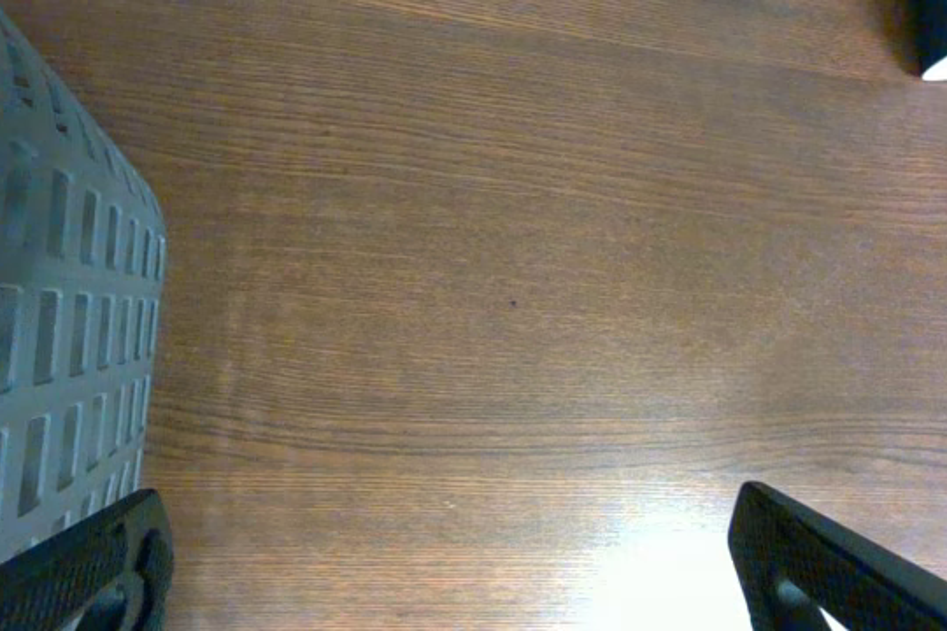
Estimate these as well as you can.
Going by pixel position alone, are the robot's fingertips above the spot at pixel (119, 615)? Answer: Yes.
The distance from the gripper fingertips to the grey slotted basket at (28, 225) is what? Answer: That's about 13.5 cm.
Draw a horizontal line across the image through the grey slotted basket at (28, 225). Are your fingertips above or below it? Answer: The fingertips appear below the grey slotted basket at (28, 225) in the image.
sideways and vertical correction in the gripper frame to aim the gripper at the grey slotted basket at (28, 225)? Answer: Shift 11.1 cm to the left and 2.9 cm up.
